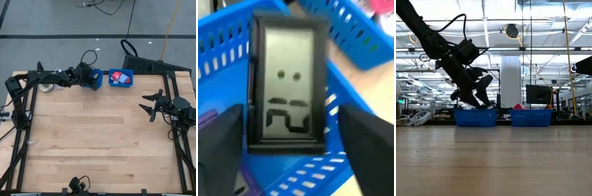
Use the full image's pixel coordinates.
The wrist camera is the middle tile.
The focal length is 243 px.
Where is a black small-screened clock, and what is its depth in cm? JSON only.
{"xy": [285, 93], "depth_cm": 9.7}
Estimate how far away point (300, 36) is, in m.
0.099
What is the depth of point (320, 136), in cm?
9.5
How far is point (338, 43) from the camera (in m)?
0.208
